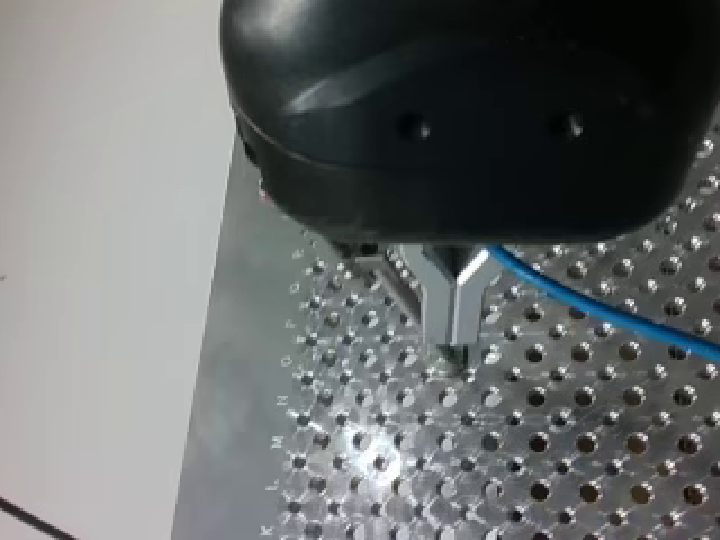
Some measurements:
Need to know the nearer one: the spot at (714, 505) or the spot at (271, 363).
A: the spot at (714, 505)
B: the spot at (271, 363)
A
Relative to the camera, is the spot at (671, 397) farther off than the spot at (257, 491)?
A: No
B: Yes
A
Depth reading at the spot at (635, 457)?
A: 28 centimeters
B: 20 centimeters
A
